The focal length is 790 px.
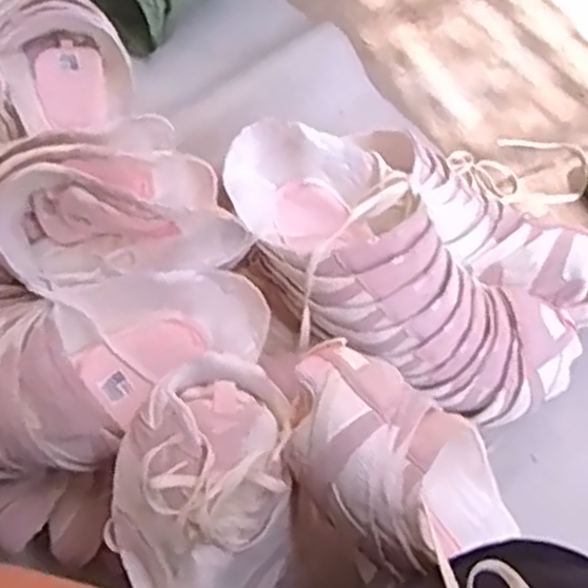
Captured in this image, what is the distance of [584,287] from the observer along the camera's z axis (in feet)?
2.668

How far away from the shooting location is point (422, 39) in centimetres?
120.0

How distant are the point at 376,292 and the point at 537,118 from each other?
535 mm

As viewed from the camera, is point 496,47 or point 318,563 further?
point 496,47

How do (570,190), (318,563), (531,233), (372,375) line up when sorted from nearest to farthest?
(372,375)
(318,563)
(531,233)
(570,190)

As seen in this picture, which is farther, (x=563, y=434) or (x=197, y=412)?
(x=563, y=434)

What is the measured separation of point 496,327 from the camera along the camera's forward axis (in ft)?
2.563

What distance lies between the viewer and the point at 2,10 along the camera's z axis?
1.014 meters

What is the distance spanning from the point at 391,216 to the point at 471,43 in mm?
543

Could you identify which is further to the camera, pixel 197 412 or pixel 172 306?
pixel 172 306

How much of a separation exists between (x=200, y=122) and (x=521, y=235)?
486mm

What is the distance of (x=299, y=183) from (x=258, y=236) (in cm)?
8.6

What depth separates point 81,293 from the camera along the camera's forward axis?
719 millimetres

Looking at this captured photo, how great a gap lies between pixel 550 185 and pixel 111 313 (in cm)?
62.2

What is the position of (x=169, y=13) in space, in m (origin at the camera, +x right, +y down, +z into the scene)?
(-0.175, -0.398, 1.136)

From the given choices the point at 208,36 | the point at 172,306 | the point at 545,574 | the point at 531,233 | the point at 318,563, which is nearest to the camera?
the point at 545,574

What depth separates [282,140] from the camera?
2.546 feet

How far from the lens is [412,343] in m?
0.743

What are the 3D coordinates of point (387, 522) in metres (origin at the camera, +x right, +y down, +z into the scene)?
(0.065, 0.157, 0.544)

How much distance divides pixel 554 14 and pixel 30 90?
2.582 ft

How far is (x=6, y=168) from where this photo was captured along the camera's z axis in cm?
73.2

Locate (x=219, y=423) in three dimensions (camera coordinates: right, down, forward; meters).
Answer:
(-0.054, 0.095, 0.590)

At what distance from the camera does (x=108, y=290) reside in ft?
2.371
